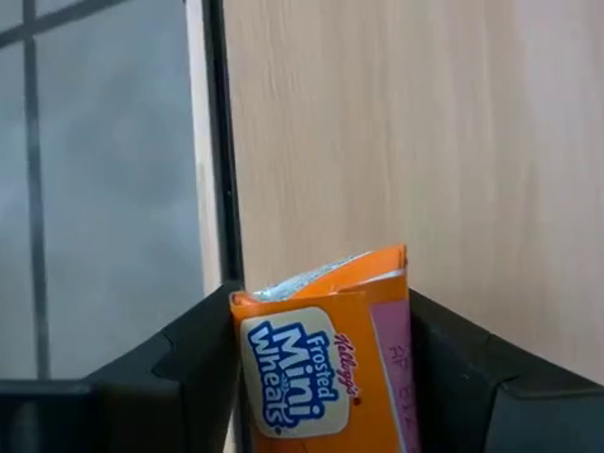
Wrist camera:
(1) For point x=92, y=352 and point x=317, y=296, which is farther from the camera? Format: JSON
Solution: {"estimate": "point x=92, y=352"}
(2) From the camera, how far is point x=283, y=152, in cm? Format: JSON
Solution: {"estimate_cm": 21.8}
(3) Quick one: point x=30, y=234 or point x=248, y=126, which is farther out from the camera? Format: JSON
Solution: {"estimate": "point x=30, y=234"}
(4) How far does point x=386, y=264 lie from the point of view of this shot, in cm? Format: JSON
Solution: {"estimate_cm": 7.9}
(5) Work out how far point x=229, y=112 is from the camera's viewpoint. I need it in cm. Format: JSON
Solution: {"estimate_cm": 24.0}
